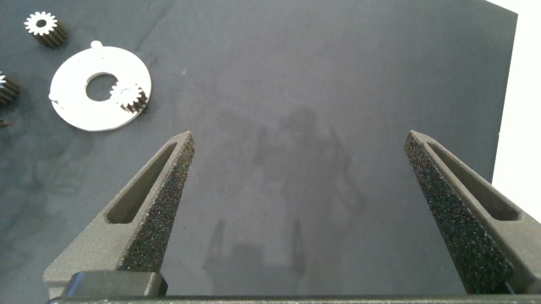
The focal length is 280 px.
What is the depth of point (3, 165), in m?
0.373
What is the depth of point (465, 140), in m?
0.459
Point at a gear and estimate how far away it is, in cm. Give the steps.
Position in the image: (46, 29)
Endpoints: (37, 39), (55, 18)
Apparent size = √((55 - 37)² + (39 - 18)²) = 28 px
Actual size ≈ 4.1 cm
Depth = focal length · actual size / apparent size = 280 · 4.1 / 28 = 41.0 cm
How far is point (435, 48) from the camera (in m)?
0.511
